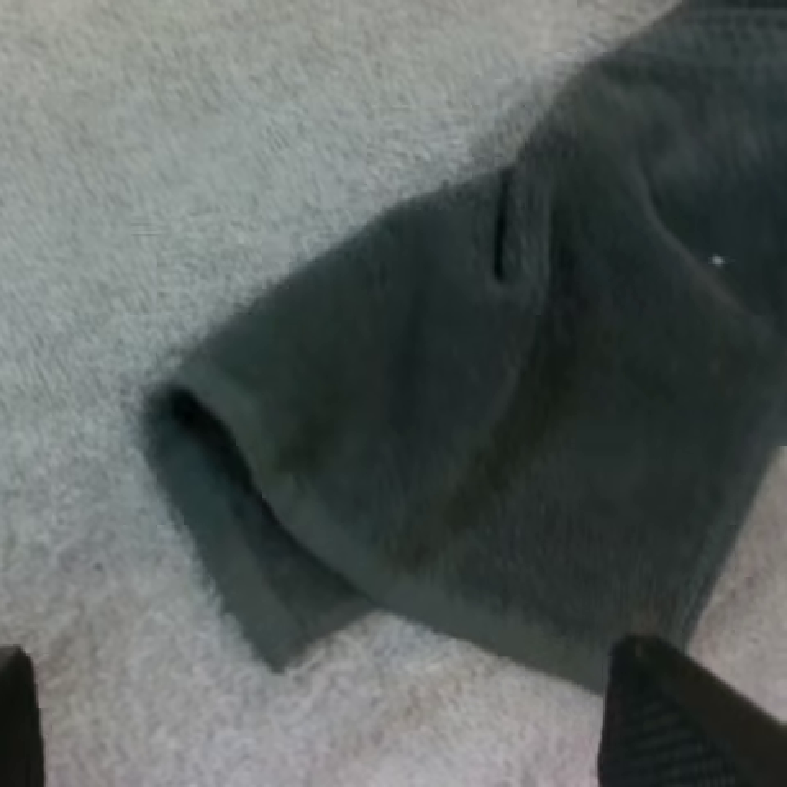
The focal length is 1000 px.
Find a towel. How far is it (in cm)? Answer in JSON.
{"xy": [494, 427], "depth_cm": 27.1}
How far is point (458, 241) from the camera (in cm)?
29.1
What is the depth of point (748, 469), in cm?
31.0
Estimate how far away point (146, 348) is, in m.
0.28
